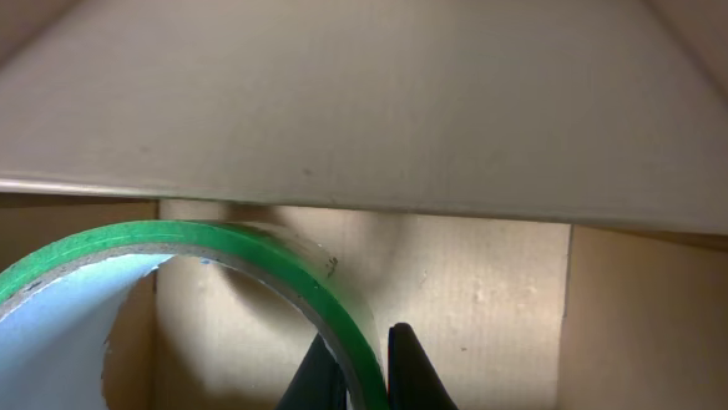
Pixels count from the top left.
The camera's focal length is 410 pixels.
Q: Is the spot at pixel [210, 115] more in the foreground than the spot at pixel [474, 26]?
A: yes
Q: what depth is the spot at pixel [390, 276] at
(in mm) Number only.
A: 178
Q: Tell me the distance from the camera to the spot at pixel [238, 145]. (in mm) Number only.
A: 95
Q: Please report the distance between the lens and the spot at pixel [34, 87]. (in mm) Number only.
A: 111
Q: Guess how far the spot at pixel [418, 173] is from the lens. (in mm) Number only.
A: 87
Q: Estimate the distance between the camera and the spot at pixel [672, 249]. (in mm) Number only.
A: 114
